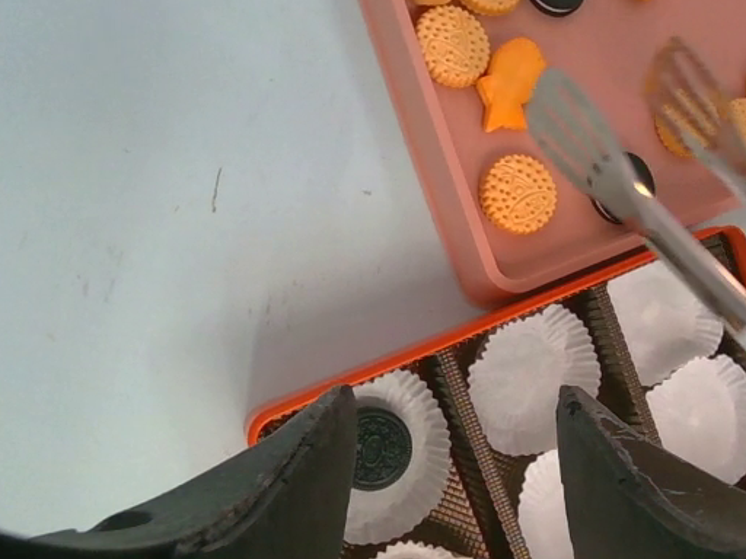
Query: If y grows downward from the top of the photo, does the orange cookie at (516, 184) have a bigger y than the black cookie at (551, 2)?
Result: yes
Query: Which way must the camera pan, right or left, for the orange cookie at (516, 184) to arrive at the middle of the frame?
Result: right
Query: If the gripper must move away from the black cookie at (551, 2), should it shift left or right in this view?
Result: left
